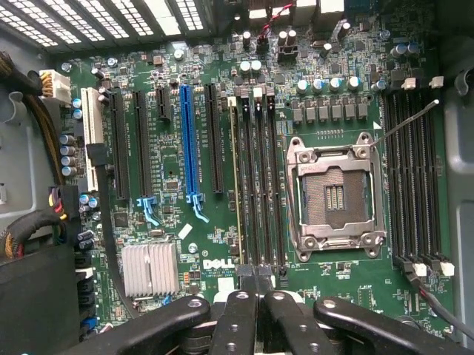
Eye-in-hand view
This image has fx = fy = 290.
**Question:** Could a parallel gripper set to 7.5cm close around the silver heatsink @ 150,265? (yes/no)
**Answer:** Yes

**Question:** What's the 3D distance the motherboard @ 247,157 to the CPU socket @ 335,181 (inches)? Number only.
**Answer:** 2.9

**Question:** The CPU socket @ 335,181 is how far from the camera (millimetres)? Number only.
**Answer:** 237

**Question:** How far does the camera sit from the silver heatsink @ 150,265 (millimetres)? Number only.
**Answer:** 241

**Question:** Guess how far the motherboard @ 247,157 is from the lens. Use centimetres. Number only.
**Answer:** 24.1

